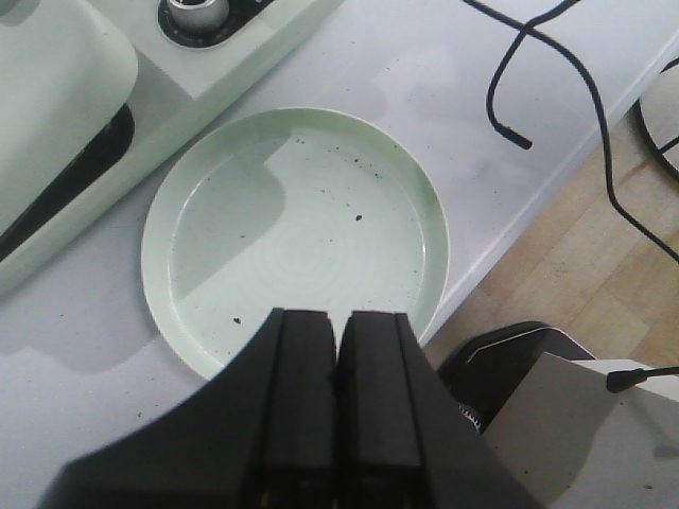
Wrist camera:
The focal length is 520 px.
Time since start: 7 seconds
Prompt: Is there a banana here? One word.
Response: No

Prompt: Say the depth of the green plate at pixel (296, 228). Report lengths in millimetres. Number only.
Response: 332

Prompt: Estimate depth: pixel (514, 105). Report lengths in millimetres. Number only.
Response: 365

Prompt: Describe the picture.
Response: A black gripper hovers over a pale green plate on a light table, with a pale appliance-like object and a dark cable nearby.

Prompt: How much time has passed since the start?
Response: 7 seconds have passed since the start.

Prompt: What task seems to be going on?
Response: The gripper seems to be reaching toward a pale plate on a table.

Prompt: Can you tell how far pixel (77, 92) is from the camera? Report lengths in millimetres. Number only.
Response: 232

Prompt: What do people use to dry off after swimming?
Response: A towel

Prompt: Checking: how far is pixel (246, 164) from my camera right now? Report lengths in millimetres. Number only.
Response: 343

